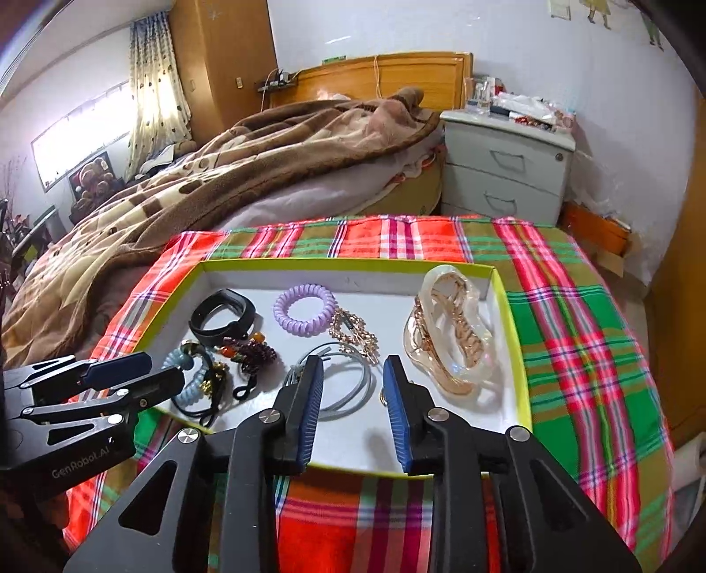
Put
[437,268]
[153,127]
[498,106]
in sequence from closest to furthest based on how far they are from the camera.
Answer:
[437,268] < [498,106] < [153,127]

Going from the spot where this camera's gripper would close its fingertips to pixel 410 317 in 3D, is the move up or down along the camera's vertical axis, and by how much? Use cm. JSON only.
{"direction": "up", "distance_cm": 2.2}

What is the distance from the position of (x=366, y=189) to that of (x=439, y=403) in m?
0.540

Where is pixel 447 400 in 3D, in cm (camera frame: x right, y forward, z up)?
(6.0, 15.3, -6.5)

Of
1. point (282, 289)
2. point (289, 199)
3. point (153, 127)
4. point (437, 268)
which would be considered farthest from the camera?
point (153, 127)

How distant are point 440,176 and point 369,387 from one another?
2.634 ft

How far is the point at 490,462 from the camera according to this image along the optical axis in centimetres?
6.0

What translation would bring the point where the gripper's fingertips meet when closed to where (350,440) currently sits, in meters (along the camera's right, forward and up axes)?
(-0.001, 0.014, -0.047)

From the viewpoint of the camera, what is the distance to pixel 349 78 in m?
1.105

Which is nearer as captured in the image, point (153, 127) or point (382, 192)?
point (382, 192)

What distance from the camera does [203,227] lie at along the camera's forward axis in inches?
17.14

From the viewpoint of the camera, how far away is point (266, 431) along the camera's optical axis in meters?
0.069

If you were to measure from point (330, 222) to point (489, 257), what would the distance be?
0.187 meters

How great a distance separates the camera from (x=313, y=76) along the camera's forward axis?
48.86 inches

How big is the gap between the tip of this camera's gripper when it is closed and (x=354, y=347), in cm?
5.8

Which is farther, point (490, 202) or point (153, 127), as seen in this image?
point (153, 127)

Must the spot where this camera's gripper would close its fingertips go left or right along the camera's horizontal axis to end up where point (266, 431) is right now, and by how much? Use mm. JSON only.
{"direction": "left", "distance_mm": 26}

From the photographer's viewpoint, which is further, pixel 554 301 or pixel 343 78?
pixel 343 78

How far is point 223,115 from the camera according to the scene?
140.3cm

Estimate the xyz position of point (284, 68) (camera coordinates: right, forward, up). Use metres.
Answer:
(-0.466, 1.356, 1.592)

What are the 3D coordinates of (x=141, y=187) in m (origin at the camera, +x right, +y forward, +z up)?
(-1.040, 0.969, 0.538)

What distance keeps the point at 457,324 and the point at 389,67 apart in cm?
134.2

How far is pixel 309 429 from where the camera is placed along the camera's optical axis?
79mm

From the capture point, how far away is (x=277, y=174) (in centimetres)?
50.3

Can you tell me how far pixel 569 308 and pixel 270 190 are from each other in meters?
0.509

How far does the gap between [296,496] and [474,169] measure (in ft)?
2.751

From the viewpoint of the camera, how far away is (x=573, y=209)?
67.6cm
